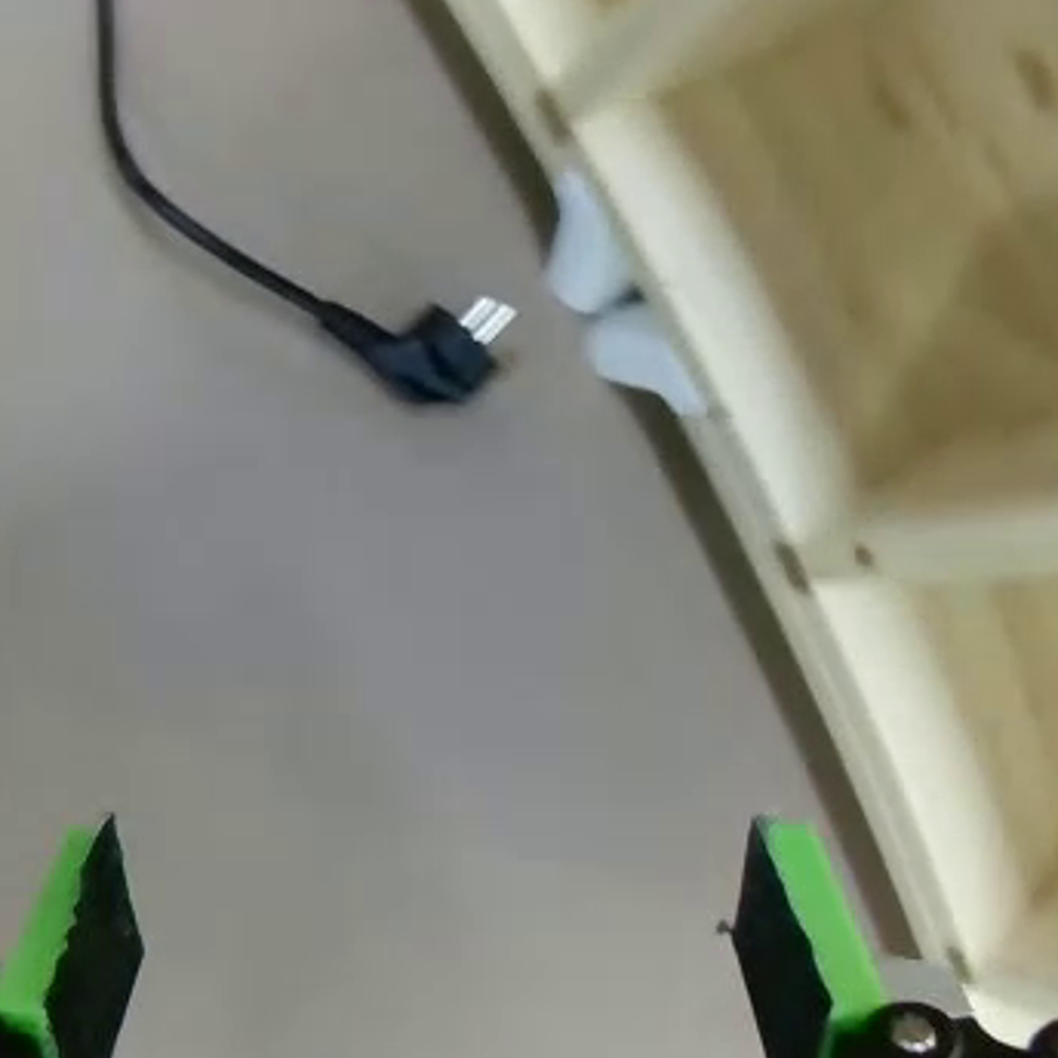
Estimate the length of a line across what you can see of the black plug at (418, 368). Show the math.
Actual span: about 3.1 cm
Edge pixels: (416, 317), (420, 400)
Span in the image = sqrt((420 - 416)^2 + (400 - 317)^2) = 83 px
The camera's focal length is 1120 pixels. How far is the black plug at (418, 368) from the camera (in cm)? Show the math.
Distance from the camera = focal length * actual span / span in the image = 1120 * 3.1 / 83 = 41.8 cm
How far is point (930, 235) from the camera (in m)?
0.423
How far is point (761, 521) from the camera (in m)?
0.407
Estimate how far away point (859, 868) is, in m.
0.472
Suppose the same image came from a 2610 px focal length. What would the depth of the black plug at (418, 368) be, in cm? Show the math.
Distance from the camera = focal length * actual span / span in the image = 2610 * 3.1 / 83 = 97.5 cm
